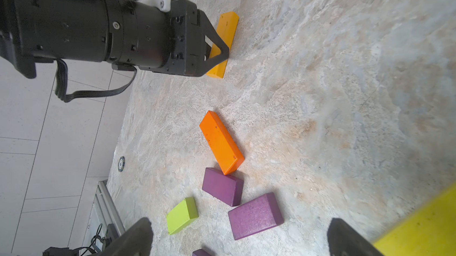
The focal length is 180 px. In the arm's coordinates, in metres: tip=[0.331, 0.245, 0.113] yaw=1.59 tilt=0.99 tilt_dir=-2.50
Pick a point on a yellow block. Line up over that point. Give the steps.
Yellow block: pixel (453, 234)
Where the gripper would land: (312, 206)
Offset right in the image: about 0.084 m
Offset up in the image: about -0.005 m
Image right, in the arm's axes = (cos(yaw), sin(yaw)) = (cos(1.59), sin(1.59)) = (-0.019, 1.000)
Image up, in the arm's axes = (-sin(yaw), cos(yaw)) = (-1.000, -0.019)
Move = offset right * image right + offset up * image up = 0.084 * (-0.019, 1.000) + (-0.005) * (-1.000, -0.019) = (0.003, 0.084) m
New position = tip + move = (0.331, 0.245) + (0.003, 0.084) = (0.334, 0.329) m
Distance to move = sqrt(0.003^2 + 0.084^2) = 0.084 m
Lined up before moving (within 0.02 m)? 0.084 >= 0.02, so no
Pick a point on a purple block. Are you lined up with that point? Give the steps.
Purple block: pixel (257, 216)
Where the gripper would land: (312, 206)
Offset right in the image: about -0.053 m
Offset up in the image: about -0.013 m
Image right, in the arm's axes = (cos(yaw), sin(yaw)) = (cos(1.59), sin(1.59)) = (-0.019, 1.000)
Image up, in the arm's axes = (-sin(yaw), cos(yaw)) = (-1.000, -0.019)
Move = offset right * image right + offset up * image up = -0.053 * (-0.019, 1.000) + (-0.013) * (-1.000, -0.019) = (0.014, -0.053) m
New position = tip + move = (0.331, 0.245) + (0.014, -0.053) = (0.345, 0.192) m
Distance to move = sqrt(0.014^2 + (-0.053)^2) = 0.055 m
Lined up (within 0.02 m)? 0.055 >= 0.02, so no
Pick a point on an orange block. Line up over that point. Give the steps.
Orange block: pixel (229, 157)
Where the gripper would land: (312, 206)
Offset right in the image: about -0.093 m
Offset up in the image: about 0.047 m
Image right, in the arm's axes = (cos(yaw), sin(yaw)) = (cos(1.59), sin(1.59)) = (-0.019, 1.000)
Image up, in the arm's axes = (-sin(yaw), cos(yaw)) = (-1.000, -0.019)
Move = offset right * image right + offset up * image up = -0.093 * (-0.019, 1.000) + 0.047 * (-1.000, -0.019) = (-0.045, -0.094) m
New position = tip + move = (0.331, 0.245) + (-0.045, -0.094) = (0.286, 0.151) m
Distance to move = sqrt((-0.045)^2 + (-0.094)^2) = 0.104 m
Lined up before moving (within 0.02 m)? 0.104 >= 0.02, so no
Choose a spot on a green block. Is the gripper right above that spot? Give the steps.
Green block: pixel (182, 215)
Where the gripper would land: (312, 206)
Offset right in the image: about -0.193 m
Offset up in the image: about -0.027 m
Image right, in the arm's axes = (cos(yaw), sin(yaw)) = (cos(1.59), sin(1.59)) = (-0.019, 1.000)
Image up, in the arm's axes = (-sin(yaw), cos(yaw)) = (-1.000, -0.019)
Move = offset right * image right + offset up * image up = -0.193 * (-0.019, 1.000) + (-0.027) * (-1.000, -0.019) = (0.031, -0.192) m
New position = tip + move = (0.331, 0.245) + (0.031, -0.192) = (0.362, 0.053) m
Distance to move = sqrt(0.031^2 + (-0.192)^2) = 0.194 m
Lined up (within 0.02 m)? 0.194 >= 0.02, so no
